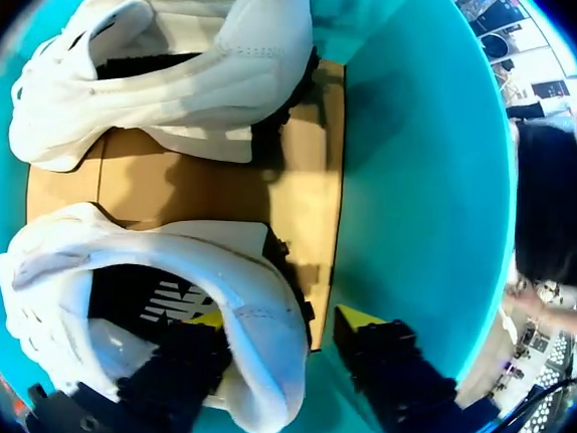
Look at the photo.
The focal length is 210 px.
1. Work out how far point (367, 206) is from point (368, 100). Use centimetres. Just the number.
8.0
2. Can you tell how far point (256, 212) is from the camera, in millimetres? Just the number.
159
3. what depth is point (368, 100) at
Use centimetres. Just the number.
13.4
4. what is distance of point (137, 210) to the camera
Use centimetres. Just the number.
13.7
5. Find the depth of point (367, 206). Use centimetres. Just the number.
13.5
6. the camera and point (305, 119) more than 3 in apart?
yes
